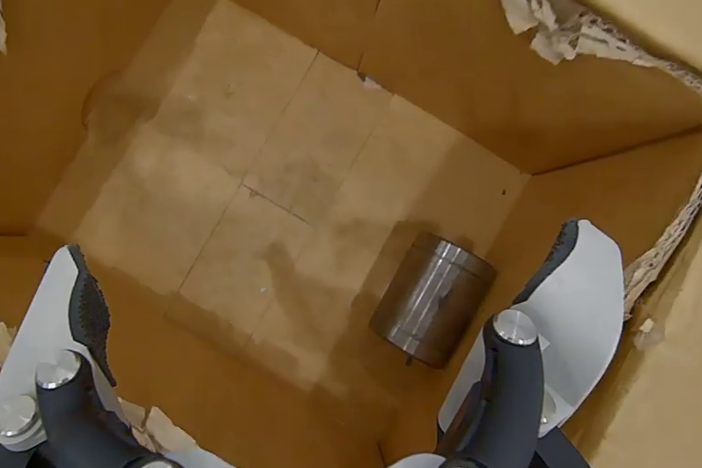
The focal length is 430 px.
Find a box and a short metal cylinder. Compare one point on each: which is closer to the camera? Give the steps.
Box: pixel (225, 24), depth ≈ 30.3 cm
Short metal cylinder: pixel (439, 286), depth ≈ 25.1 cm
Depths: 25.1 < 30.3
Answer: short metal cylinder
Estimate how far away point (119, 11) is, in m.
0.260
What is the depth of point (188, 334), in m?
0.284
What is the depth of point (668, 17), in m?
0.144
